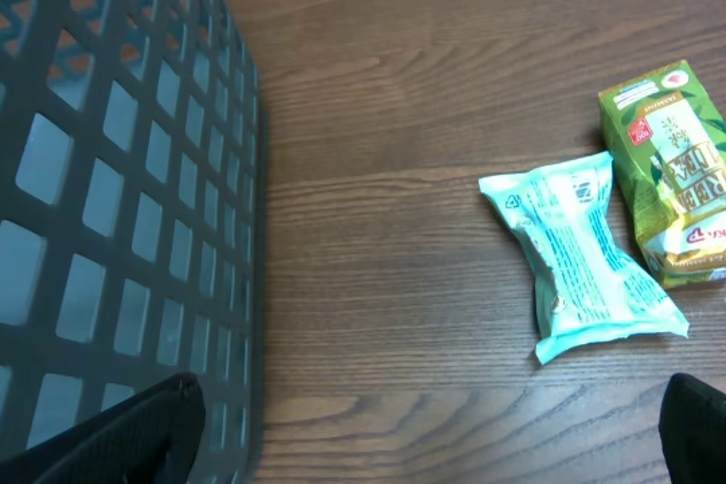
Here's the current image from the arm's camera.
Question: From the tips of the fingers, how far forward along the approach axis is the teal packet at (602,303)?
Answer: 128mm

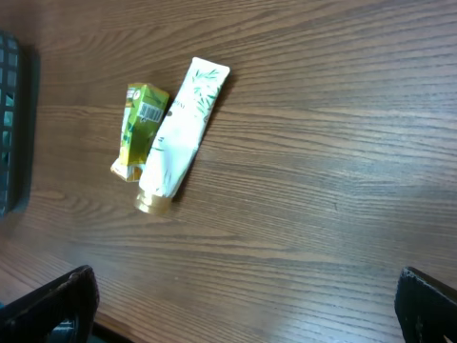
Question: From the tips of the fingers, how far forward along the approach axis is the green packet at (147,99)?
Answer: 339mm

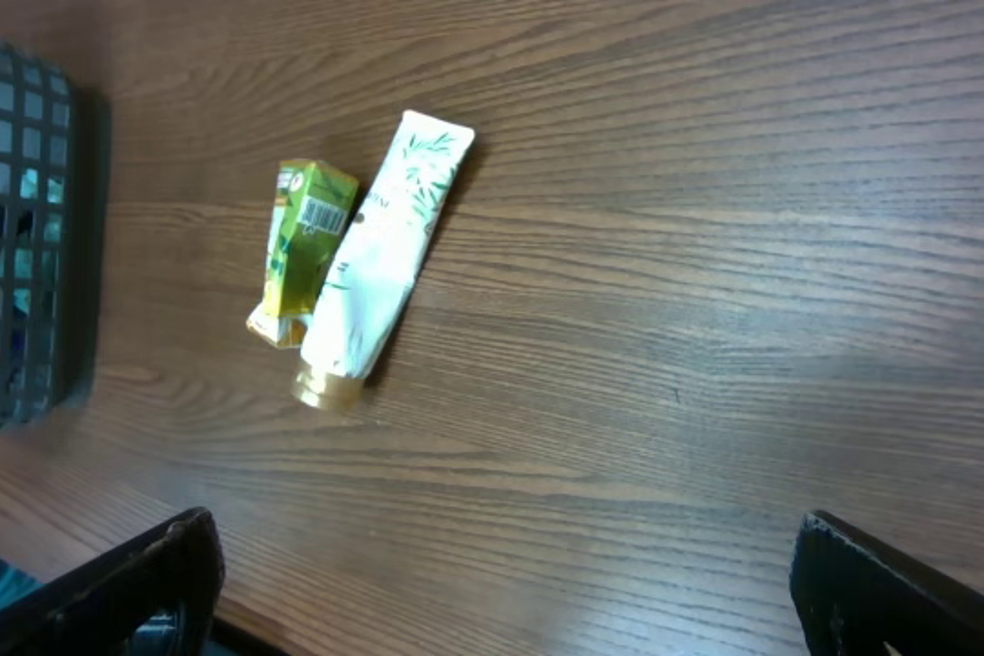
Question: From the tips of the fingers, how far forward along the approach axis is the green packet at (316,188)?
Answer: 340mm

